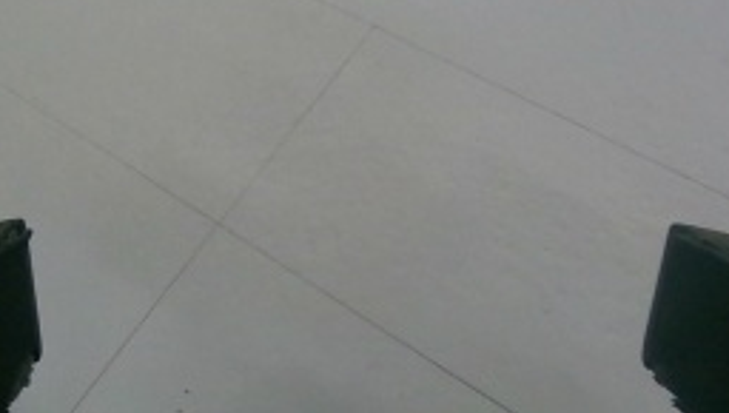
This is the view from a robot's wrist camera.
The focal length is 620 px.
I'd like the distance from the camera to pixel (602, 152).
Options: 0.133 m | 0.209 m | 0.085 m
0.209 m
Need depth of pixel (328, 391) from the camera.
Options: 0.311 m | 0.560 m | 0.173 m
0.173 m
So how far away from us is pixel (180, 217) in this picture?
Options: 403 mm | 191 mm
191 mm
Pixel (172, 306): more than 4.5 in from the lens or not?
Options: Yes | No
Yes
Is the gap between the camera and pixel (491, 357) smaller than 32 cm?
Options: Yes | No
Yes
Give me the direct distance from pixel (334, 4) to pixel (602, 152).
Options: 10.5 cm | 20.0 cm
10.5 cm
